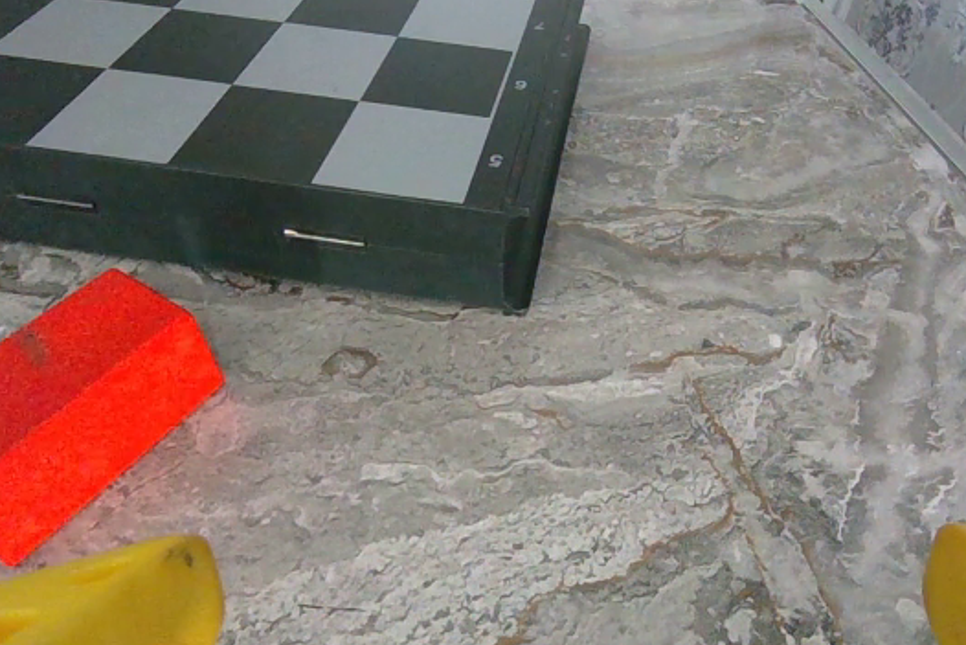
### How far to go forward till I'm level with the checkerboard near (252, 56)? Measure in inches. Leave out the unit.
7

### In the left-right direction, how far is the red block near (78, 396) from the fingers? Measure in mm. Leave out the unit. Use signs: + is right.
-106

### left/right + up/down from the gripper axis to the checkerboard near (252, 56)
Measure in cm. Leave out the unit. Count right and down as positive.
-10, -4

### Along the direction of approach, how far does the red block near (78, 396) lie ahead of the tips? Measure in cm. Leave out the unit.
6

